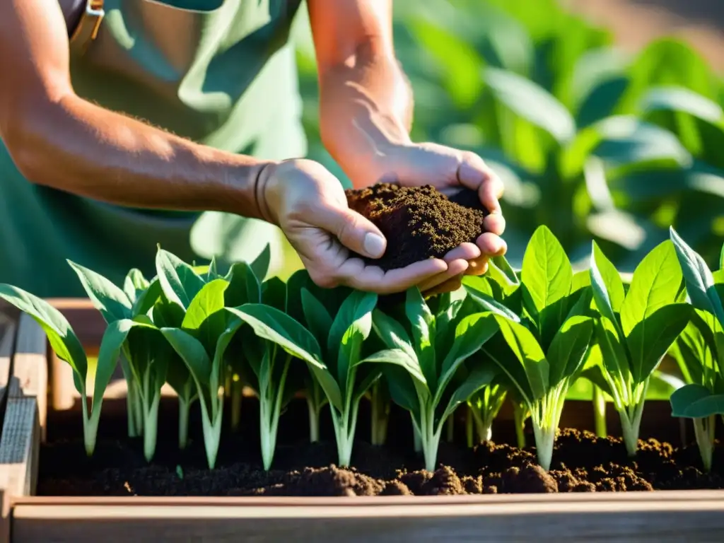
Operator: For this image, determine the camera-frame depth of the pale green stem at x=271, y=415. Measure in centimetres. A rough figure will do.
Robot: That's 111 cm.
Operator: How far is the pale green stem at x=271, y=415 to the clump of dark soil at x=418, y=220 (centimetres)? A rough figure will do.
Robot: About 19 cm.
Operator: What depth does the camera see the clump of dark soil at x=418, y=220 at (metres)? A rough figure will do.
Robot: It's roughly 1.11 m from the lens.
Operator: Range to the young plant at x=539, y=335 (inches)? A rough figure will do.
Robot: Roughly 43 in from the viewpoint.
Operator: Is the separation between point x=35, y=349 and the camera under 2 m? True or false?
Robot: True
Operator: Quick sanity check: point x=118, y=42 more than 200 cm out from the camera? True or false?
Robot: False
